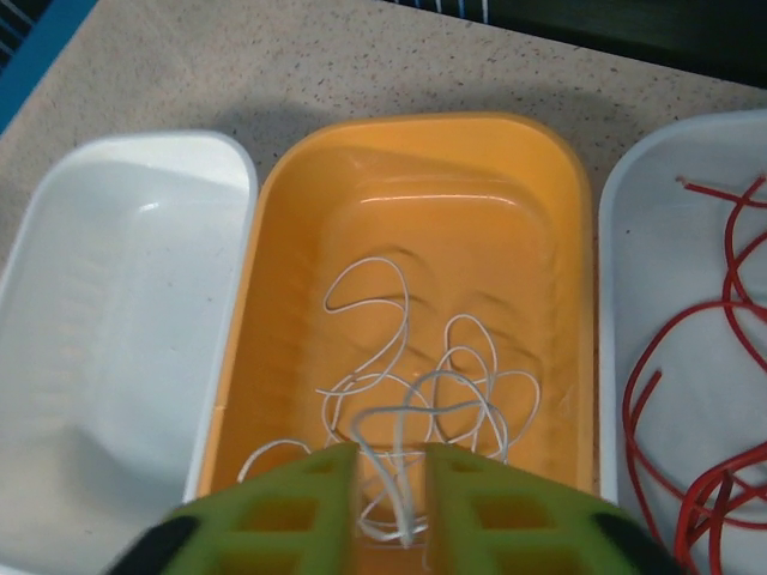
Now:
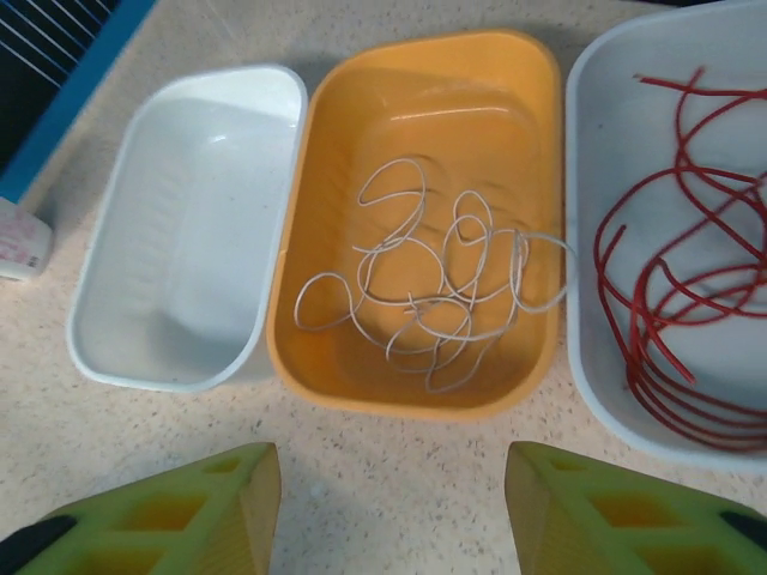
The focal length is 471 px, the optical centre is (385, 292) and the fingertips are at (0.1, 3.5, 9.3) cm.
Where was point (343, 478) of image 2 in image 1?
out of view
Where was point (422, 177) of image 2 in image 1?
[404, 287]
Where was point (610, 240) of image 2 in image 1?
[642, 389]
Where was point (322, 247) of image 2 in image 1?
[277, 374]
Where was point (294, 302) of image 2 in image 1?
[235, 482]
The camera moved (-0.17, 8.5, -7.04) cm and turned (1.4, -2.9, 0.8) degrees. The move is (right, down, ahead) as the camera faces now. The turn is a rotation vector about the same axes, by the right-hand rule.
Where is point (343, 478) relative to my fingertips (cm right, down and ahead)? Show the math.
Same point in image 1: out of view, so can't triangulate
Depth ≈ 30.5 cm
Right of the camera = (x - centre x) · depth / focal length = (343 - 385) · 30.5 / 471 = -2.7 cm
Down from the camera = (y - centre y) · depth / focal length = (478 - 292) · 30.5 / 471 = 12.0 cm
Offset = (right, down, depth) - fingertips = (-2.7, 12.0, 30.5) - (0.1, 3.5, 9.3) = (-2.8, 8.5, 21.2) cm
Would the fingertips close on that exact spot? no
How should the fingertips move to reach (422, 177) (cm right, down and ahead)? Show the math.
Same point in image 1: (404, 287)
Lens distortion: small
Corrected for the turn = (404, 287) rotated by (-1.4, 2.9, -0.8) degrees = (428, 298)
Parallax in y = 298 - 177 = 121 px
Pixels from centre = 298 - 292 = 6 px
Depth = (focal length · move down - pixels from centre · move ahead) / parallax = (471 · 8.5 - 6 · (-7.04)) / 121 = (4003.5 - (-42.24)) / 121 = 4045.74 / 121 = 33.4 cm
Right of the camera = (x - centre x) · depth / focal length = (422 - 385) · 33.4 / 471 = 2.6 cm
Down from the camera = (y - centre y) · depth / focal length = (177 - 292) · 33.4 / 471 = -8.2 cm
Offset = (right, down, depth) - fingertips = (2.6, -8.2, 33.4) - (0.1, 3.5, 9.3) = (2.5, -11.7, 24.1) cm
Would the fingertips close on that exact spot? no
